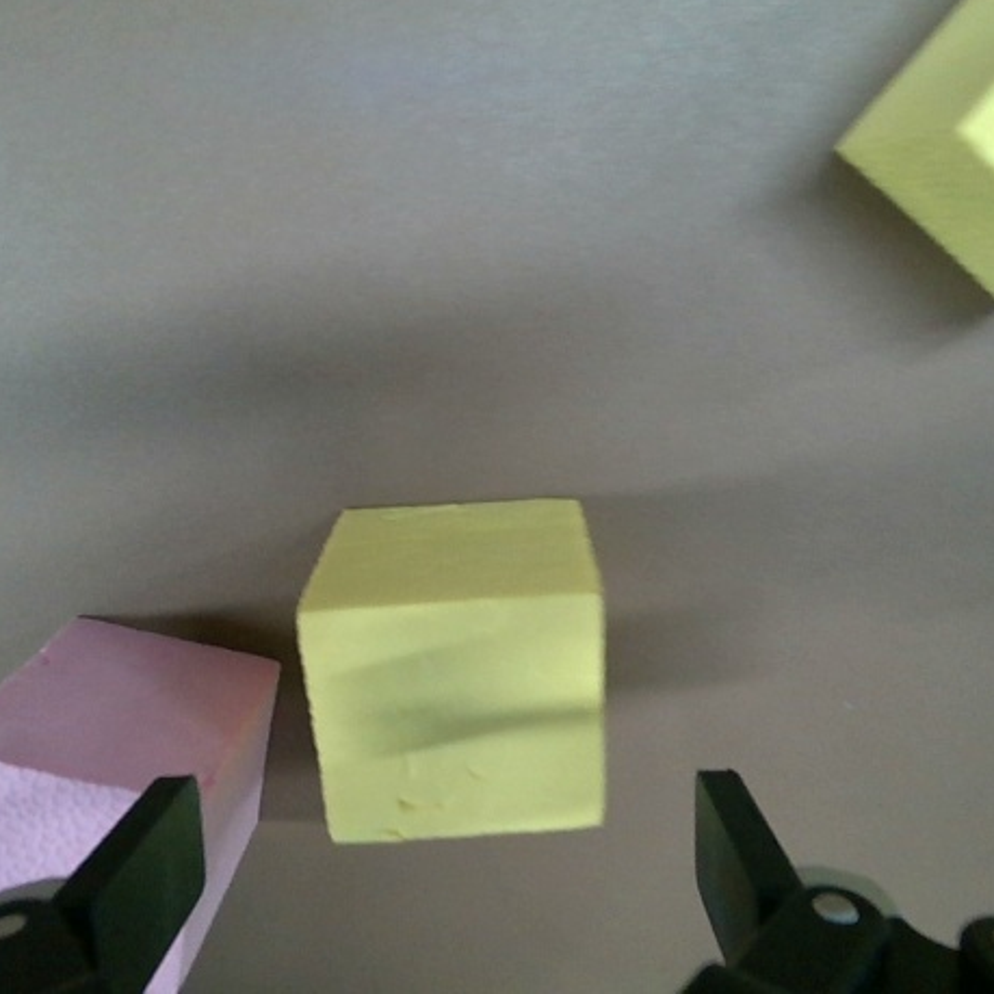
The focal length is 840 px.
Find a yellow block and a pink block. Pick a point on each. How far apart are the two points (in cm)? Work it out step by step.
Yellow block: at (449, 620), depth ≈ 16.9 cm
Pink block: at (118, 707), depth ≈ 20.5 cm
Difference in the image plane ≈ 8.8 cm
Depth difference = 20.5 - 16.9 = 3.6 cm
Distance = √(difference in the image plane² + depth difference²) = √(8.8² + 3.6²) = 9.5 cm
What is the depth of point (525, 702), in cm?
17.4
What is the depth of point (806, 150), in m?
0.194
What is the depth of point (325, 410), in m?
0.216
